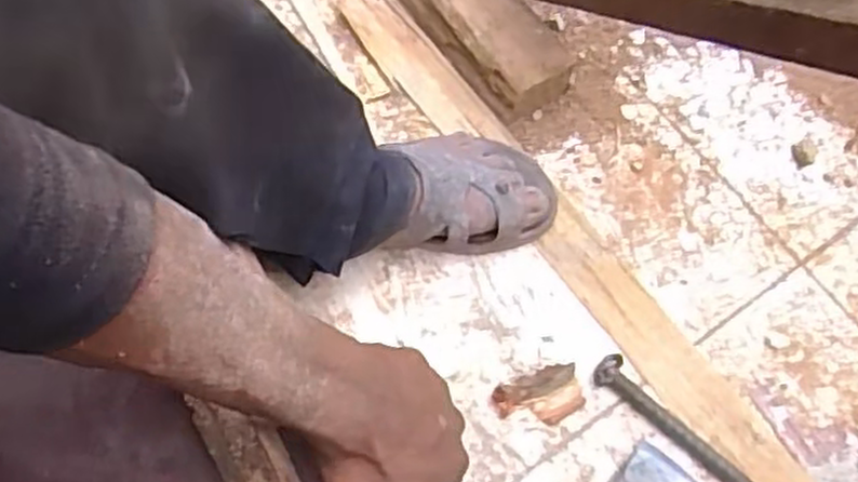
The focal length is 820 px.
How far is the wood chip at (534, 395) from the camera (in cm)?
62.9
